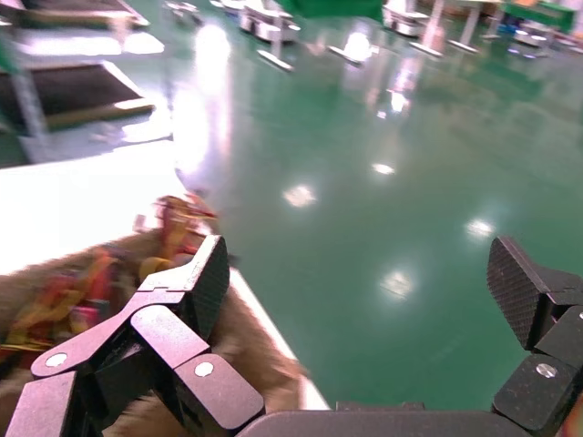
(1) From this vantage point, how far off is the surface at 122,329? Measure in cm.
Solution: 10.1
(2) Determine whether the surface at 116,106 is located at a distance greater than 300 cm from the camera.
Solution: no
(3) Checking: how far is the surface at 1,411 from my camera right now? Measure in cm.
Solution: 35.7
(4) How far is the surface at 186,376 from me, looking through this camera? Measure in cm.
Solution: 8.1
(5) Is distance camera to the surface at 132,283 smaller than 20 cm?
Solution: no
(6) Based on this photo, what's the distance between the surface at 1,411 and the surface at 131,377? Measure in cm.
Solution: 35.3
